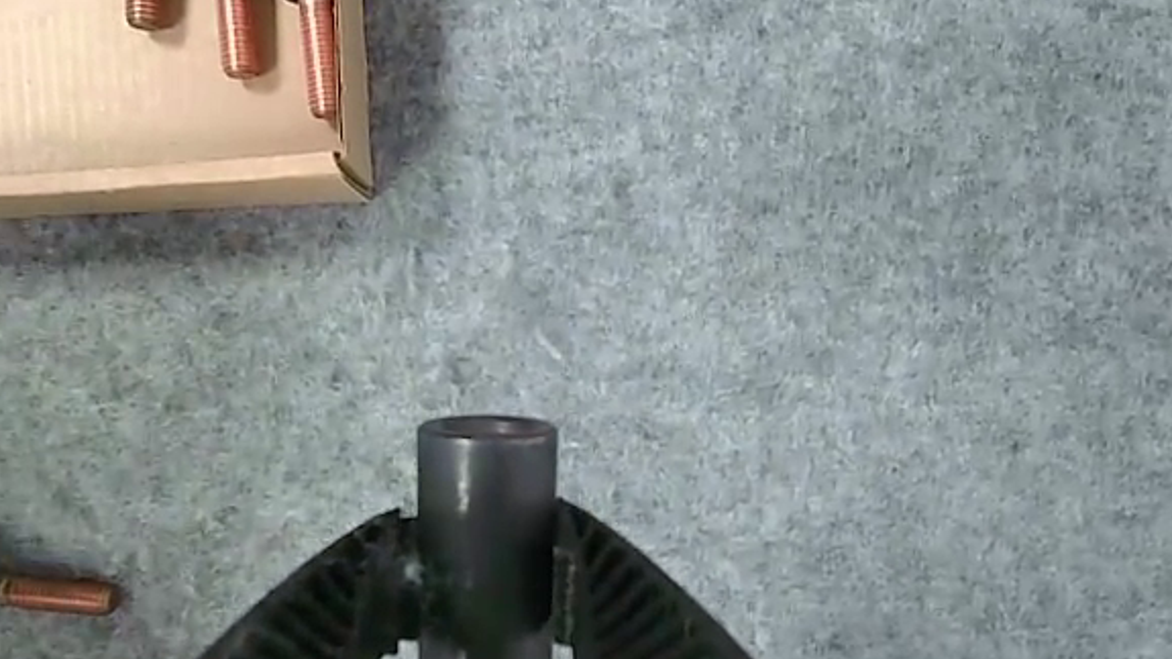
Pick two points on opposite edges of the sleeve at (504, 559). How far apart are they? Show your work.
Real span: about 1.8 cm
Endpoints: (418, 559), (553, 559)
Span in the image = 553 - 418 = 135 px
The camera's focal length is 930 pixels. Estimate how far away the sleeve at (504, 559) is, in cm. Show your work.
Distance from the camera = focal length * real span / span in the image = 930 * 1.8 / 135 = 12.4 cm
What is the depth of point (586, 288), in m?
0.257
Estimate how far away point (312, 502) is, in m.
0.266
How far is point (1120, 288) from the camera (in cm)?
25.2
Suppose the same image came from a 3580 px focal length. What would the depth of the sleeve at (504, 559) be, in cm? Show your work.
Distance from the camera = focal length * real span / span in the image = 3580 * 1.8 / 135 = 47.7 cm
